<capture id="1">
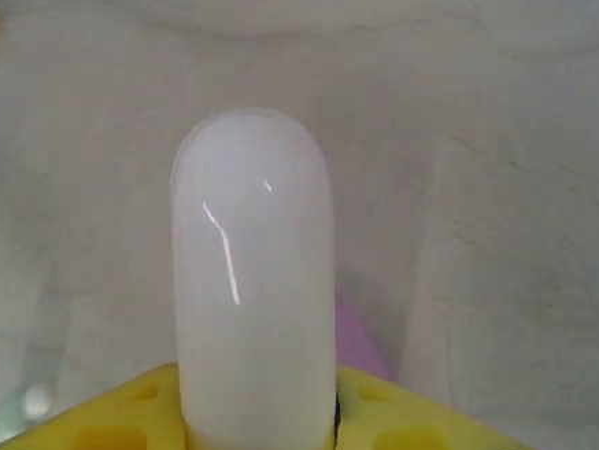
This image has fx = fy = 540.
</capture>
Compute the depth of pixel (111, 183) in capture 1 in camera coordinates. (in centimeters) Approx. 26.3 cm
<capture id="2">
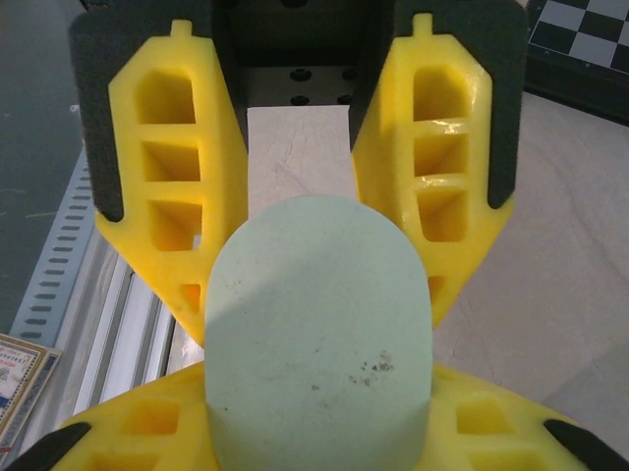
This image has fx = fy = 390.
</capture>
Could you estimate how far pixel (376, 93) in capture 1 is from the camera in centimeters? Approx. 24.3 cm
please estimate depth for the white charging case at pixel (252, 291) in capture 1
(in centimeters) Approx. 6.3 cm
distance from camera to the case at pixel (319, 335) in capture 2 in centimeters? Approx. 6.4 cm
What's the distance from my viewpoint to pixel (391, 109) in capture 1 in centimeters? Approx. 23.9 cm
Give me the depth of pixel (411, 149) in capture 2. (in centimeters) Approx. 7.4 cm
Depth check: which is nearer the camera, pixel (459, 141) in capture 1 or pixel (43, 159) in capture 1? Pixel (459, 141) in capture 1
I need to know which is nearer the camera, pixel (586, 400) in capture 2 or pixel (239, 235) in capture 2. Pixel (239, 235) in capture 2
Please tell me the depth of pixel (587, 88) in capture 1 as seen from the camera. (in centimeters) Approx. 22.1 cm
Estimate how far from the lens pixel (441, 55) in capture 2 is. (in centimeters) Approx. 7.1 cm
